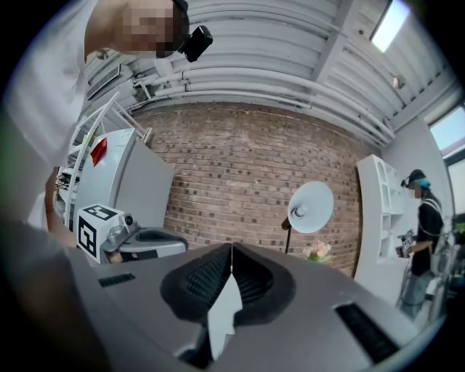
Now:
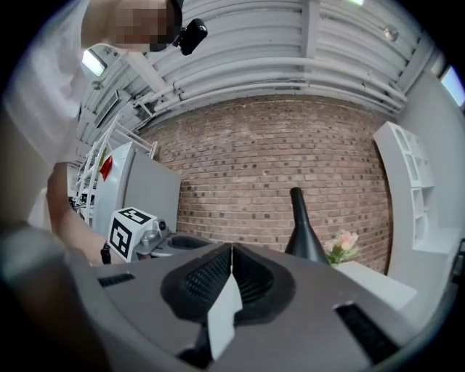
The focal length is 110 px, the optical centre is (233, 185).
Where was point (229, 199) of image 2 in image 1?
[220, 200]
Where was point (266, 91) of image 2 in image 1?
[270, 103]
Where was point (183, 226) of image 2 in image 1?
[170, 221]
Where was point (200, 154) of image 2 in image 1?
[196, 151]
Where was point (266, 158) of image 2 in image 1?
[260, 167]
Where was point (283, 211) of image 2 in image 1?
[269, 218]
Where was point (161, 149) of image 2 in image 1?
[154, 137]
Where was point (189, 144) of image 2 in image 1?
[186, 139]
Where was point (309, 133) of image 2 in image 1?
[302, 151]
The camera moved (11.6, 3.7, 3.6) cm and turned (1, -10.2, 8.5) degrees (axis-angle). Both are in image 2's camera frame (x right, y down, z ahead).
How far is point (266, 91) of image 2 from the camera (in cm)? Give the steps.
Match in image 1: (270, 103)
Lens distortion: too large to triangulate
Depth by eye ≈ 109.9 cm
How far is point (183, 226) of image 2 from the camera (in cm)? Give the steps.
Match in image 1: (170, 221)
Lens distortion: too large to triangulate
Depth by eye ≈ 93.5 cm
